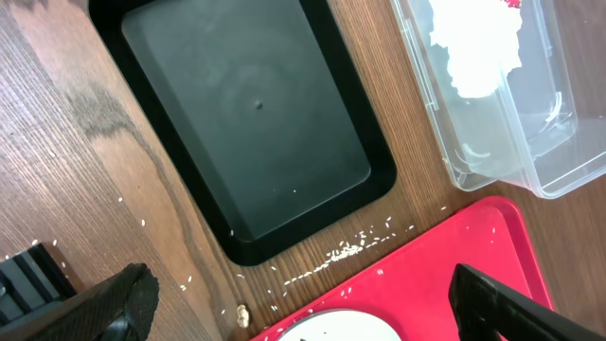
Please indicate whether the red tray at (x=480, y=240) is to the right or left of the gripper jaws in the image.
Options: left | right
right
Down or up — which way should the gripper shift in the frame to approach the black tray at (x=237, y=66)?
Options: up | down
up
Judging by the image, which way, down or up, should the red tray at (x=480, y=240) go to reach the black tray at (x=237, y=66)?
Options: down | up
up
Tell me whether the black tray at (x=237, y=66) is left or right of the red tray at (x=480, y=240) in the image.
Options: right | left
left
